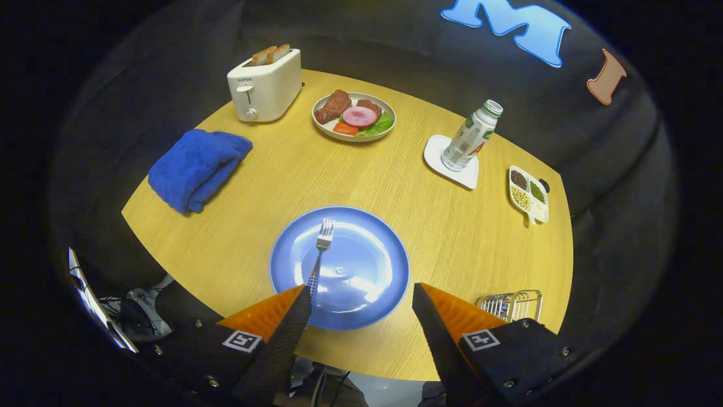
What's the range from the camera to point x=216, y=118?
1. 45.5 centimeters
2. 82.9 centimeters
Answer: 1
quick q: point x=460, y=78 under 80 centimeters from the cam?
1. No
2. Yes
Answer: 2
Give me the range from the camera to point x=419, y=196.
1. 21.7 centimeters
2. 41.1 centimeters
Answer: 2
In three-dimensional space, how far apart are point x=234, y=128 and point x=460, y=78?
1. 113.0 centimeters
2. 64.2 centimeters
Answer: 2
